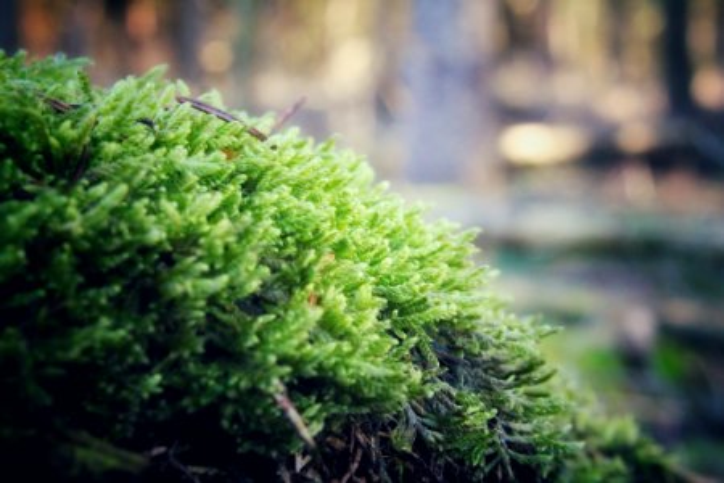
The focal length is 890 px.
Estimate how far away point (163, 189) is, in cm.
32.6
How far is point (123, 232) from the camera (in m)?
0.305
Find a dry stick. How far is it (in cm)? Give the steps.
Position in the image: (219, 115)
Opposite edges: (176, 97), (266, 137)
Size in pixels = √((266 − 176)² + (137 − 97)²) = 98 px
Physical size ≈ 4.0 cm
Distance from the camera = focal length × physical size ÷ size in pixels = 890 × 4.0 ÷ 98 = 36.3 cm
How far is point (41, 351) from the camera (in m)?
0.285
